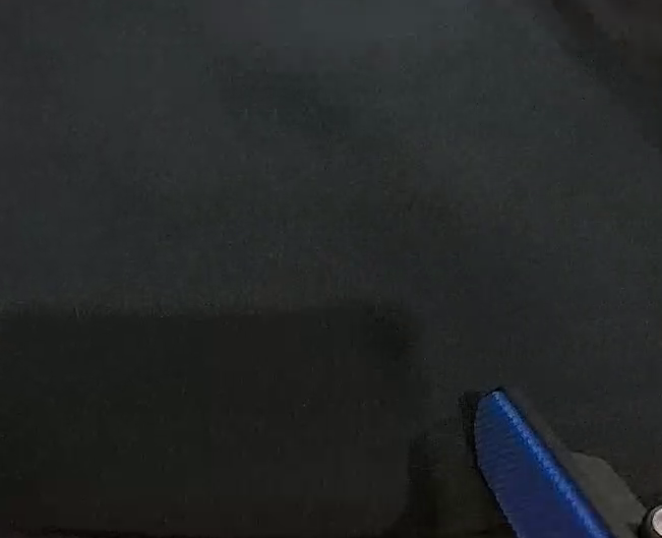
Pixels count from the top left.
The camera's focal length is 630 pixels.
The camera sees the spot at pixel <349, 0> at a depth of 17 cm.
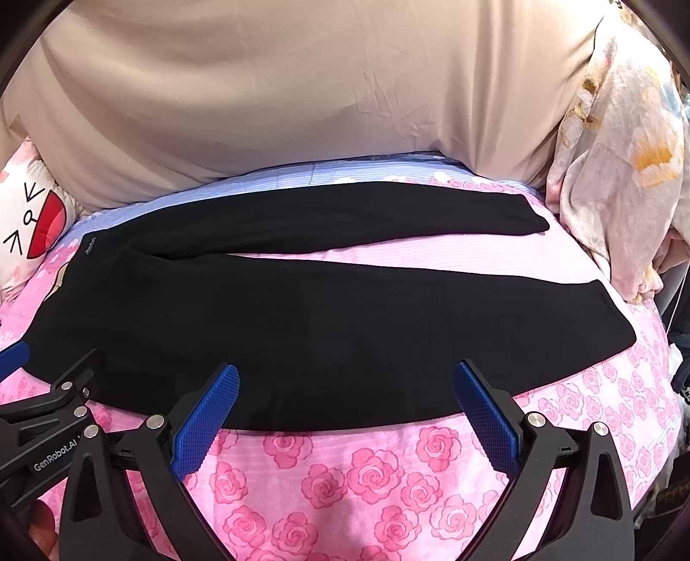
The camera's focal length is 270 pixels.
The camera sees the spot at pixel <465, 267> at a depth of 32 cm.
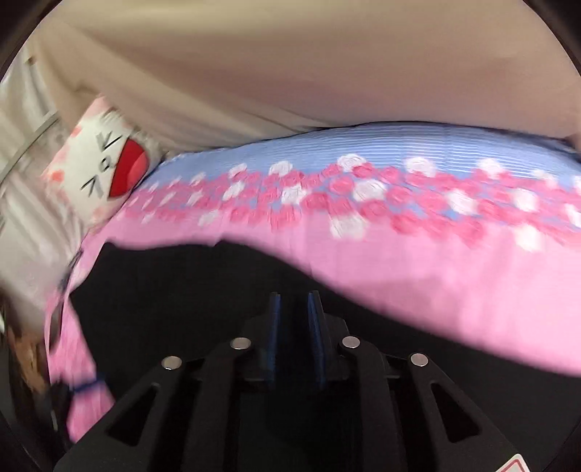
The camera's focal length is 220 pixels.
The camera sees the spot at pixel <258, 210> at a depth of 26 cm.
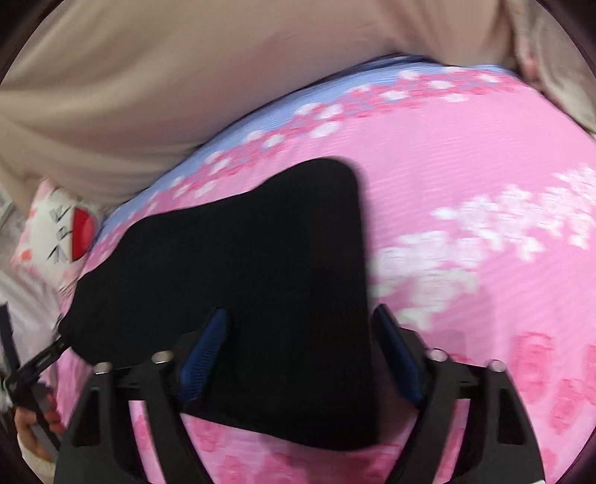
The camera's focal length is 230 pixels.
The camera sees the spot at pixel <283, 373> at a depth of 10 cm.
